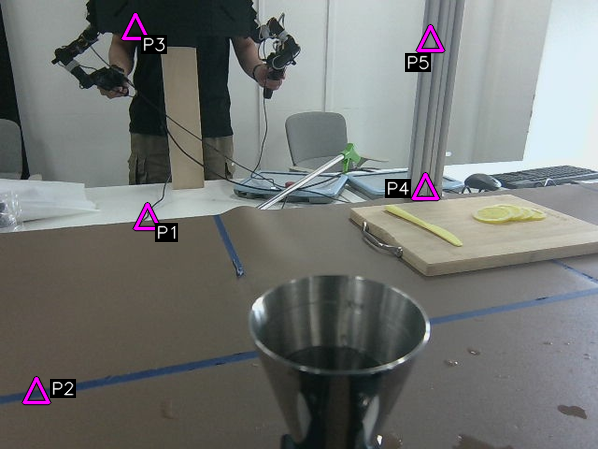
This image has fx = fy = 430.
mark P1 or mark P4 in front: Mark P4
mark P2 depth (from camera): 33.5 centimetres
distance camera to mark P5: 72.7 centimetres
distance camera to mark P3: 113.2 centimetres
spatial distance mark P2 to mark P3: 105.2 centimetres
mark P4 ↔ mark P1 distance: 66.0 centimetres
